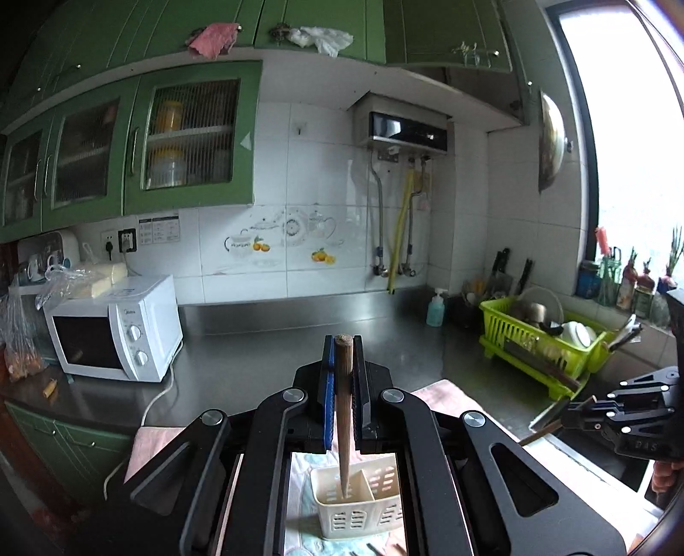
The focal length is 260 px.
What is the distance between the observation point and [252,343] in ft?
2.89

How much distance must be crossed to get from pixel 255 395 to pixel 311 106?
1009 millimetres

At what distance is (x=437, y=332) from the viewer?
39.40 inches

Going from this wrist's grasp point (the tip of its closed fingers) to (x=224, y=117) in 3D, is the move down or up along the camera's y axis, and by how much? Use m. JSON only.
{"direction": "up", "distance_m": 0.456}

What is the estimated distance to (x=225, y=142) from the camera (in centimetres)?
57.4

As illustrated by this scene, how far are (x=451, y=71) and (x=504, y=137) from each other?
0.38 meters

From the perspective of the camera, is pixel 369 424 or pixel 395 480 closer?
pixel 369 424

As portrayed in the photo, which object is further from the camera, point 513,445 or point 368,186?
point 368,186

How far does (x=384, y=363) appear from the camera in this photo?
784 millimetres

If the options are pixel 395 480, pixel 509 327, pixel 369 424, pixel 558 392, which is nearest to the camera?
pixel 369 424

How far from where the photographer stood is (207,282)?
89.4 centimetres

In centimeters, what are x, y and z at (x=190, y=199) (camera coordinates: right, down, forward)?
(-37.7, -18.7, 54.4)

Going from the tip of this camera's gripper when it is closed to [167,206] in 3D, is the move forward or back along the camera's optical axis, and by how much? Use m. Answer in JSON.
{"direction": "forward", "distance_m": 0.395}

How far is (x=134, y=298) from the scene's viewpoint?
0.52 meters

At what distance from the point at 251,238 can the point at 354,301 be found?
0.49 m

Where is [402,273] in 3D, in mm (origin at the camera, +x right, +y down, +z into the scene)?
(253, -15, 1144)

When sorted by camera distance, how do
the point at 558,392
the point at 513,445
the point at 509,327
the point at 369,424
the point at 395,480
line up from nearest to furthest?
1. the point at 513,445
2. the point at 369,424
3. the point at 395,480
4. the point at 558,392
5. the point at 509,327

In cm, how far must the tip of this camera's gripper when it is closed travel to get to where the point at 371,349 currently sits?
78.3

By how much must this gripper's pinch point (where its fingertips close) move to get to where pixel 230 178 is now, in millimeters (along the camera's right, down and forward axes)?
(-279, -273, 440)

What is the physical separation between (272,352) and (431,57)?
3.290 feet

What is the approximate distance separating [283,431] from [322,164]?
39.45 inches

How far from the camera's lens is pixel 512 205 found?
0.94m

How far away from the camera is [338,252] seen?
1051 millimetres

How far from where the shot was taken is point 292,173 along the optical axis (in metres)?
0.92

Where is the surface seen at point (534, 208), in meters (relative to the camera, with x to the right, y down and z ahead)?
(0.767, -0.273, 0.840)

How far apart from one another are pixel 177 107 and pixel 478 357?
1210mm

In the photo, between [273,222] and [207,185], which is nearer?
[207,185]
